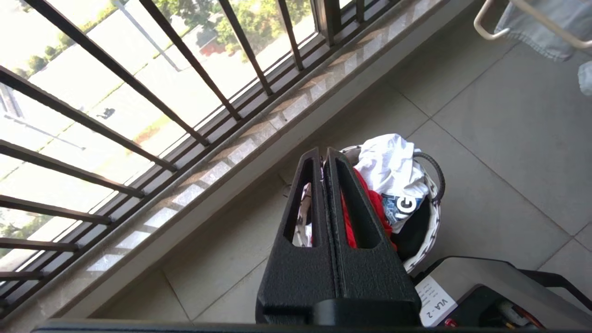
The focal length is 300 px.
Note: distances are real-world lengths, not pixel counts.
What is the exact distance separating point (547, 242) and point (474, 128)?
0.459 metres

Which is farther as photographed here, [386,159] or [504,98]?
[504,98]

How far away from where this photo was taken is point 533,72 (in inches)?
46.04

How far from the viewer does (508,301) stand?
0.724 m

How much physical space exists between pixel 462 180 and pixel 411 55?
22.23 inches

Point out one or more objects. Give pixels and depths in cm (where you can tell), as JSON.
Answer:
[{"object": "garment", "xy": [373, 198]}, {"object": "basket", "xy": [432, 222], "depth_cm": 75.8}]

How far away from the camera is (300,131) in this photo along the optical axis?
1126 millimetres

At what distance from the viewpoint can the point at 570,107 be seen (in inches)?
43.37

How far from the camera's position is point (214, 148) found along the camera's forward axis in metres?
1.013

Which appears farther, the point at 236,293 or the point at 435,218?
the point at 236,293

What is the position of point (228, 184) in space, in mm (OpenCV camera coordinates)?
(-247, 48, 1110)

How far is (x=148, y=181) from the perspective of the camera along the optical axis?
0.985m

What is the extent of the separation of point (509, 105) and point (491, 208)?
0.416 metres

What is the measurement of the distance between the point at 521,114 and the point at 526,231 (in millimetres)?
442

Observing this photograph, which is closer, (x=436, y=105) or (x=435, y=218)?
(x=435, y=218)

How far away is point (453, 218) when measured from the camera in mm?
1083

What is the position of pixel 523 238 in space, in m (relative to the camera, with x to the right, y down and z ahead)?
(0.775, 0.227, 1.018)

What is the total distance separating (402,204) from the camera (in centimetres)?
77.9
